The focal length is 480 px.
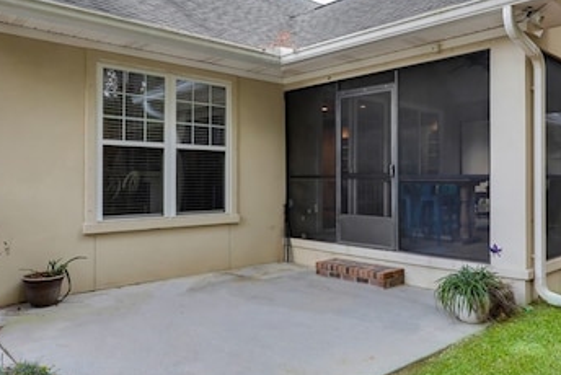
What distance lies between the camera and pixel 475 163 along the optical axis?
5.65m

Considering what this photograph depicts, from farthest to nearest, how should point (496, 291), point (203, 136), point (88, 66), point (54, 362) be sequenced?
point (203, 136), point (88, 66), point (496, 291), point (54, 362)

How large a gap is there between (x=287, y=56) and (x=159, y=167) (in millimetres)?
2432

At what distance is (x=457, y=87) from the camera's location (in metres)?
5.76

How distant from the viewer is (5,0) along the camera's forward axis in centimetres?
469

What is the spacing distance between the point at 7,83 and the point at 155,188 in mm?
2175

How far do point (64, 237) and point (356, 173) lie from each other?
12.9 feet

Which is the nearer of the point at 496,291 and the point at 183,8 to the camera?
the point at 496,291

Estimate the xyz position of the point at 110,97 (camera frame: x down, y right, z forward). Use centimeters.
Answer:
(-118, -219, 616)

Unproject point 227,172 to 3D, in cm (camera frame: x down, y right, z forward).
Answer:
(-25, -80, 728)

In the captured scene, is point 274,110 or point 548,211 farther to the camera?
point 274,110

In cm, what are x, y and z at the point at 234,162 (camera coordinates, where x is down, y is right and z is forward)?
(-40, -70, 730)

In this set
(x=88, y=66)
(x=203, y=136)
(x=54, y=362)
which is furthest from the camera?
(x=203, y=136)

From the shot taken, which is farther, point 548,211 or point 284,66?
point 284,66

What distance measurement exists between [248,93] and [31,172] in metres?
3.30

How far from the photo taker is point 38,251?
5.64 m

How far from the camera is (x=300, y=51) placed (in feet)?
21.9

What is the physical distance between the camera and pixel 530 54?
16.5 feet

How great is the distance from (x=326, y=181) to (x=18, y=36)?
4455 mm

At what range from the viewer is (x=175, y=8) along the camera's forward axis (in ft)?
24.7

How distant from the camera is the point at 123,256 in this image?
6282 millimetres

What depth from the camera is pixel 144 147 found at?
6.46 meters

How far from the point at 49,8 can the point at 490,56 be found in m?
4.85
